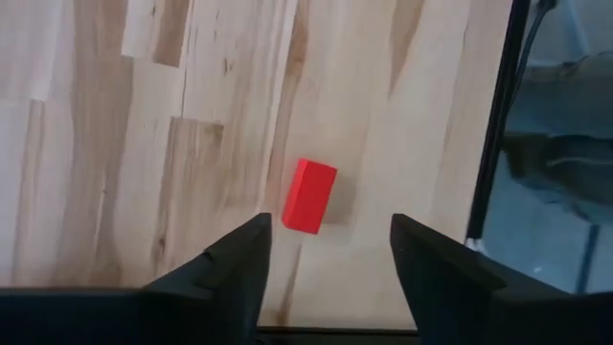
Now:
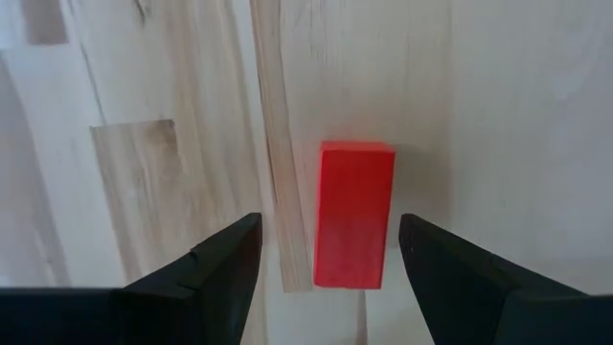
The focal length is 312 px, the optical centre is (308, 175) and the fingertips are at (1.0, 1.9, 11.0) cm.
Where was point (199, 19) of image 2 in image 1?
[256, 82]
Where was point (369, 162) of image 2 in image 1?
[323, 173]
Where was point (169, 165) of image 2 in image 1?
[212, 150]
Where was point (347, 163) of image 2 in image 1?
[313, 172]
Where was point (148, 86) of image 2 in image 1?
[216, 105]
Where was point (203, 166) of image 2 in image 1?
[232, 155]
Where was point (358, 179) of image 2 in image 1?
[318, 179]
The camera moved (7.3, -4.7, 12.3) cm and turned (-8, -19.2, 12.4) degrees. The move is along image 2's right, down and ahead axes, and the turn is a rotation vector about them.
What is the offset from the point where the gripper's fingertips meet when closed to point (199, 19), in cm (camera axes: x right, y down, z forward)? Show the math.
In image 1: (256, 82)
Lens distortion: small
With the camera's turn undone = (256, 82) rotated by (8, 19.2, -12.4) degrees = (336, 36)
Parallax in x = 336 − 199 = 137 px
Pixels from centre = 336 − 308 = 28 px
Depth = (focal length × move right − pixels from centre × move ahead) ÷ parallax = (312 × 7.3 − 28 × 12.3) ÷ 137 = (2277.6 − 344.4) ÷ 137 = 1933.2 ÷ 137 = 14.1 cm
Right of the camera = (x − centre x) × depth ÷ focal length = (199 − 308) × 14.1 ÷ 312 = -4.9 cm
Down from the camera = (y − centre y) × depth ÷ focal length = (19 − 175) × 14.1 ÷ 312 = -7.0 cm
From the fingertips = (right, down, depth) − fingertips = (-4.9, -7.0, 14.1) − (1.0, 1.9, 11.0) = (-5.9, -8.9, 3.1) cm
Between the fingers? no
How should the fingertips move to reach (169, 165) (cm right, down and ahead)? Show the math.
In image 1: (212, 150)
Lens distortion: small
With the camera's turn undone = (212, 150) rotated by (8, 19.2, -12.4) degrees = (310, 117)
Parallax in x = 310 − 169 = 141 px
Pixels from centre = 310 − 308 = 2 px
Depth = (focal length × move right − pixels from centre × move ahead) ÷ parallax = (312 × 7.3 − 2 × 12.3) ÷ 141 = (2277.6 − 24.6) ÷ 141 = 2253 ÷ 141 = 16.0 cm
Right of the camera = (x − centre x) × depth ÷ focal length = (169 − 308) × 16.0 ÷ 312 = -7.1 cm
Down from the camera = (y − centre y) × depth ÷ focal length = (165 − 175) × 16.0 ÷ 312 = -0.5 cm
From the fingertips = (right, down, depth) − fingertips = (-7.1, -0.5, 16.0) − (1.0, 1.9, 11.0) = (-8.1, -2.4, 5.0) cm
Between the fingers? no
